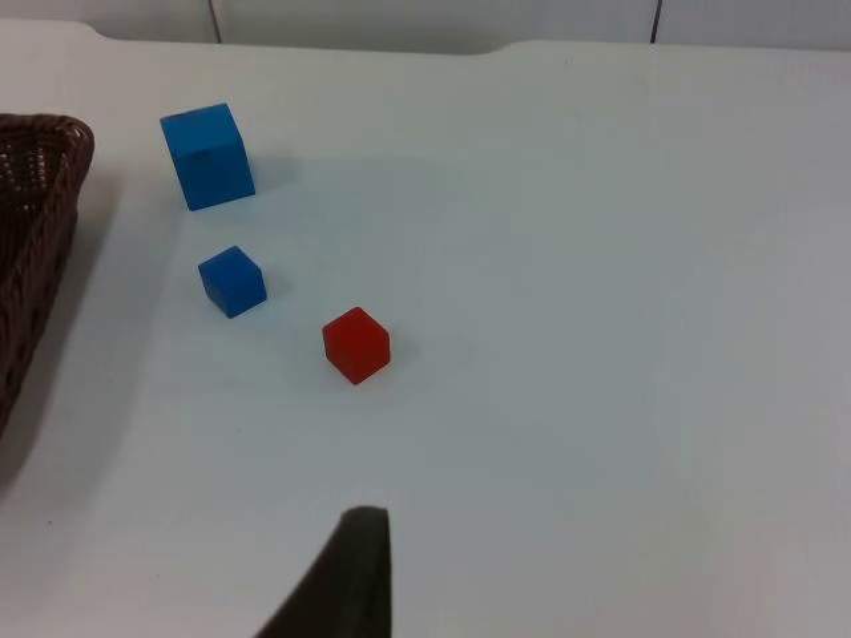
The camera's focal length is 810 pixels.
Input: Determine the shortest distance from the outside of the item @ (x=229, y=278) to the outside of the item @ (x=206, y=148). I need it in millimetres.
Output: approx. 85 mm
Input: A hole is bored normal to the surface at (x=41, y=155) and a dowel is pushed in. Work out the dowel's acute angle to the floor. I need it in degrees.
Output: approx. 22 deg
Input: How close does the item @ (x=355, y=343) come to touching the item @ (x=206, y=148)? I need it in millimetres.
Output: approx. 168 mm
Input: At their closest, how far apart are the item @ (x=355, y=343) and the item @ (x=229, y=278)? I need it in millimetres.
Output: approx. 67 mm
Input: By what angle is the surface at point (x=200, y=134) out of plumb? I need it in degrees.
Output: approx. 90 deg
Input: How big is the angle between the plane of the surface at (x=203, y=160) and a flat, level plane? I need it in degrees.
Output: approx. 88 deg
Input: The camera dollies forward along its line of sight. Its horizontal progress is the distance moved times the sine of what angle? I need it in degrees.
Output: approx. 42 deg
